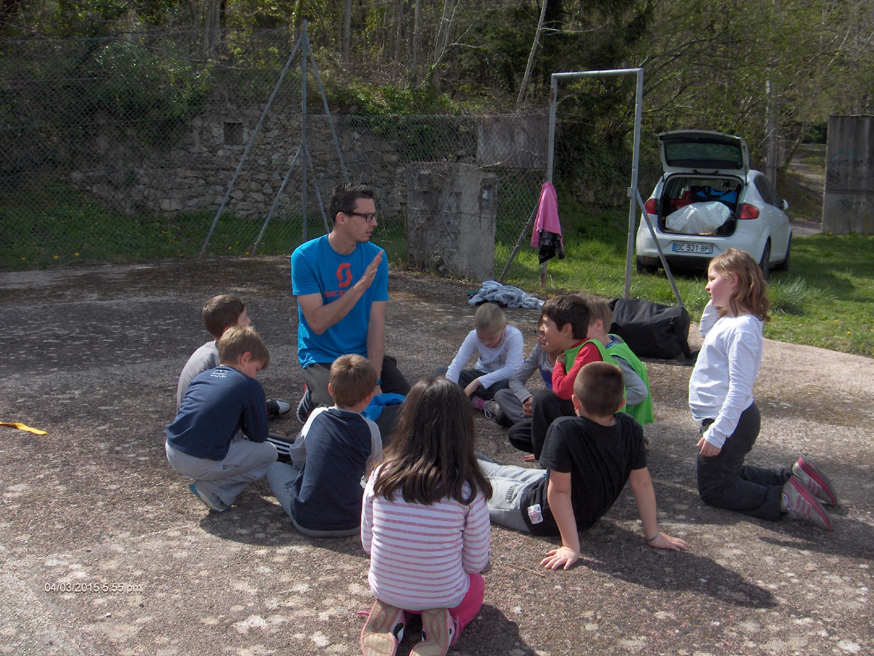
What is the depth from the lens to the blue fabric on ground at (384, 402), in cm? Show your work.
Edge pixels: (365, 417), (400, 394)
Real size across the line of sight ≈ 22.2 cm
Size in the image = sqrt((400 - 365)^2 + (417 - 394)^2) = 42 px
Focal length ≈ 730 px
Depth = focal length * real size / size in the image = 730 * 22.2 / 42 = 385.9 cm
